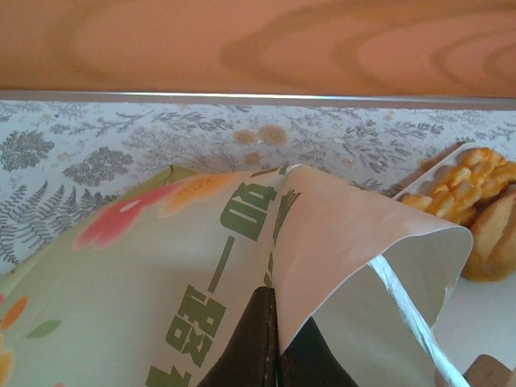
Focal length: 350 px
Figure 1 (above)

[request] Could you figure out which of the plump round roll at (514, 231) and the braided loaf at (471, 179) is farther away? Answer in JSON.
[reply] {"estimate": "braided loaf"}
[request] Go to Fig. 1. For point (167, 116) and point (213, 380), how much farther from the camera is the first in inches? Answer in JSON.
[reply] {"estimate_in": 16.5}
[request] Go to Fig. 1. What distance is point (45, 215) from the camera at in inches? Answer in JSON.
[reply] {"estimate_in": 14.5}
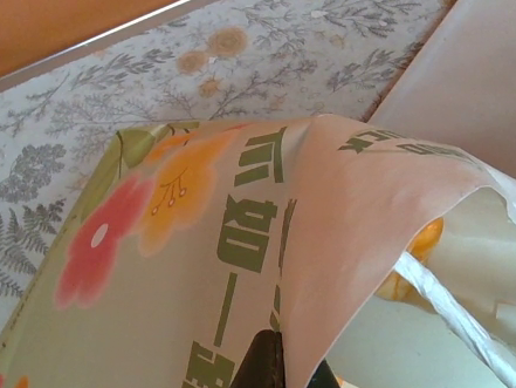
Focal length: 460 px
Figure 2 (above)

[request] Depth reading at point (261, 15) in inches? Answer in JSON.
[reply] {"estimate_in": 18.0}
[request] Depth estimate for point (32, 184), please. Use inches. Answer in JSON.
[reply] {"estimate_in": 16.5}
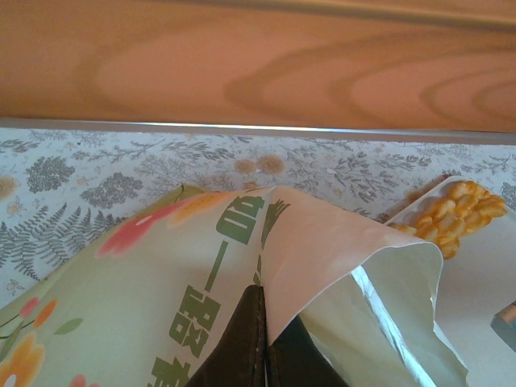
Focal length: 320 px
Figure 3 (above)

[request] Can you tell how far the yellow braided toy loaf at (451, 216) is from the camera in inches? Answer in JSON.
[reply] {"estimate_in": 16.5}
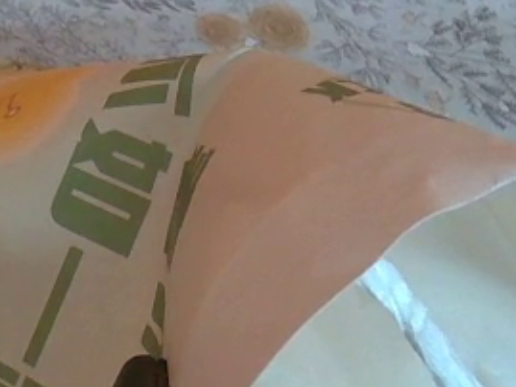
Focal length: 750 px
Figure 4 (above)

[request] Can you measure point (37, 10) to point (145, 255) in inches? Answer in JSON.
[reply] {"estimate_in": 13.1}
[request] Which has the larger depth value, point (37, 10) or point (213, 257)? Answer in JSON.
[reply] {"estimate": "point (37, 10)"}
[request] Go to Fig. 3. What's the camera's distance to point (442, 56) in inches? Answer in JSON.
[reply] {"estimate_in": 19.1}
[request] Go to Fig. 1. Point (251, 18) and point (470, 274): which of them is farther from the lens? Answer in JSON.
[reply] {"estimate": "point (251, 18)"}
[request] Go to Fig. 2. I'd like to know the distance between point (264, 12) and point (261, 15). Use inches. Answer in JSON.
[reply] {"estimate_in": 0.2}
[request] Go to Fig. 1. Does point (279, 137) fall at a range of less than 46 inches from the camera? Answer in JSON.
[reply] {"estimate": true}
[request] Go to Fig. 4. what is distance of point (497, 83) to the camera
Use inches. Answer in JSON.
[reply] {"estimate_in": 19.9}
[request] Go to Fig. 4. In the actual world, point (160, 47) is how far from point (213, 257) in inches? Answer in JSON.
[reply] {"estimate_in": 14.2}
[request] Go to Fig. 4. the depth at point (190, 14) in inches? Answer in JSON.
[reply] {"estimate_in": 18.2}
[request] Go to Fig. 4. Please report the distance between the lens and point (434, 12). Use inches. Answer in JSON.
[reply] {"estimate_in": 20.6}
